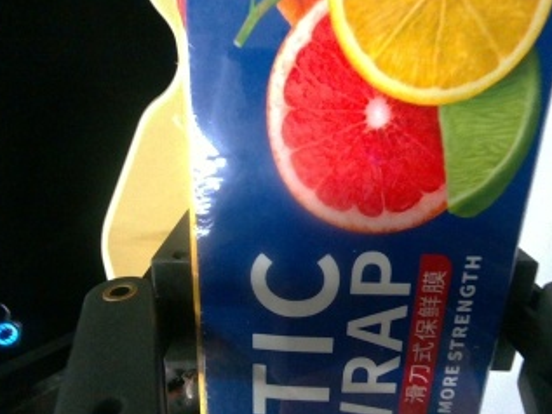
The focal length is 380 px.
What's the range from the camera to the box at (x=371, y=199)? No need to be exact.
Approximately 6 centimetres

